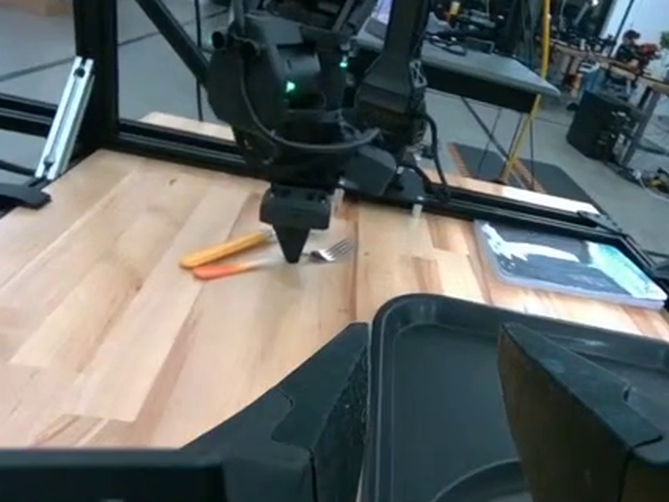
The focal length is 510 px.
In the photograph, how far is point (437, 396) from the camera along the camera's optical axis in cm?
39.5

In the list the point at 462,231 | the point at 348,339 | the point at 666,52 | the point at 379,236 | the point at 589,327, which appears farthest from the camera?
the point at 666,52

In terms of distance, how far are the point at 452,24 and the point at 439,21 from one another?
4.0 cm

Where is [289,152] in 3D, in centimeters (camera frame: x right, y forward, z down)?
(-3.6, 41.9, -7.9)

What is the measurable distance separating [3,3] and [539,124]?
4979 mm

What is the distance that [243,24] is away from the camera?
35.1cm

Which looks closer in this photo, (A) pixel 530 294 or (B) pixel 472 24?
(A) pixel 530 294

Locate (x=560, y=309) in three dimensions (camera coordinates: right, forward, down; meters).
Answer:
(0.253, 0.542, 0.066)

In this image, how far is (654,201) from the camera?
3795mm

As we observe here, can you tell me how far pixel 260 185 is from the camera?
66.9 cm

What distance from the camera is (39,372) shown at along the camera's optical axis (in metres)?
0.355

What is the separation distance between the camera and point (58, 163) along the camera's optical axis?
593mm

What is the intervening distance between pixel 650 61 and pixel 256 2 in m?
5.200

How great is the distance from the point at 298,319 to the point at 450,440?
0.547ft

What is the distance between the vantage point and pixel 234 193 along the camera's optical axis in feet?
2.090

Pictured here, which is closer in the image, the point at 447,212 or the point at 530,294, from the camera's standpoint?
the point at 530,294

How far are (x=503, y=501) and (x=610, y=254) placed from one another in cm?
47.5

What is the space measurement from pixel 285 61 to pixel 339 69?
66 millimetres

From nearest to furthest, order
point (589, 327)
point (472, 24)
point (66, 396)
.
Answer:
point (66, 396) → point (589, 327) → point (472, 24)

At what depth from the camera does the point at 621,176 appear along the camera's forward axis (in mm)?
4227

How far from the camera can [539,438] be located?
7.9 cm

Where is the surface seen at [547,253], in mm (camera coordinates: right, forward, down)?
(282, 644, 3)

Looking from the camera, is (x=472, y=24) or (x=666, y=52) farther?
(x=666, y=52)
